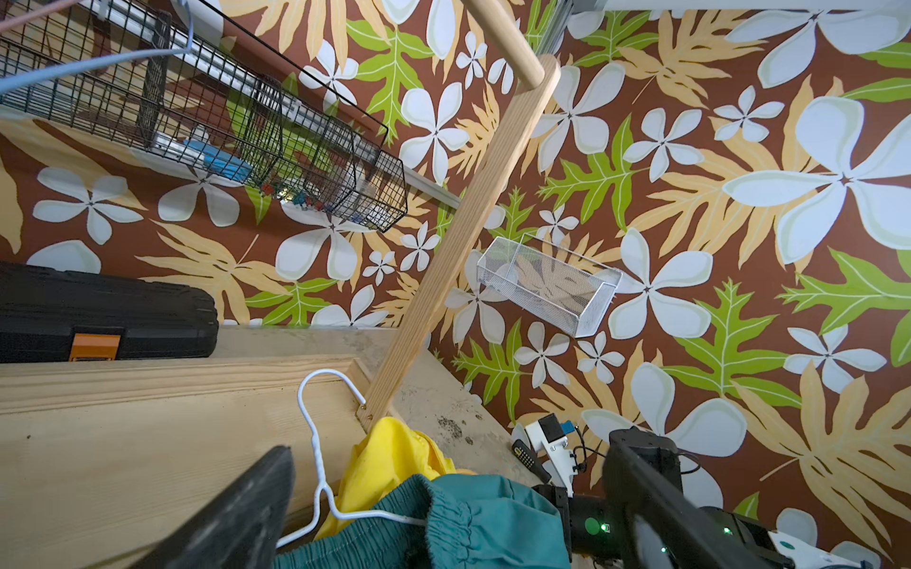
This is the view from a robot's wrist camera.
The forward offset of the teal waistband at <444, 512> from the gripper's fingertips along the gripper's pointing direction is 0.07 m.
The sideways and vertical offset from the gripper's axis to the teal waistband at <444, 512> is 0.01 m to the left and 0.16 m down.
